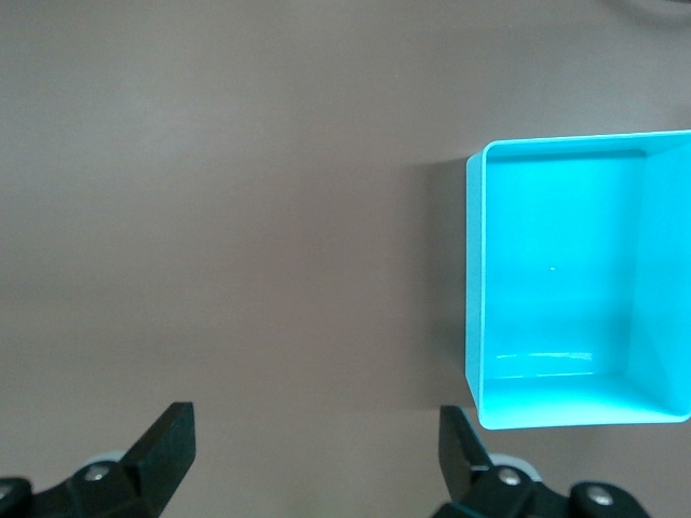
Depth estimate for the bin located at x=472, y=325, please. I need it in cm.
Roughly 51.0 cm

What depth would a depth sensor at the camera report for pixel x=407, y=106 (cm)?
Roughly 50.7 cm

Report the point-to-point distance between pixel x=407, y=106 and the bin located at x=472, y=325. I need it in cm.
Roughly 27.8 cm

Tell me the distance between pixel x=432, y=123 and pixel x=375, y=217. I need it in cm.
Roughly 13.4 cm

Can you measure pixel x=109, y=122 to pixel x=194, y=275 (cm)?
Roughly 21.6 cm

Distance of pixel x=167, y=25 relative to pixel x=255, y=318 (cm)?
Roughly 37.6 cm

So how far away from us is pixel x=109, y=122 in this picture (cm)?
Roughly 51.4 cm

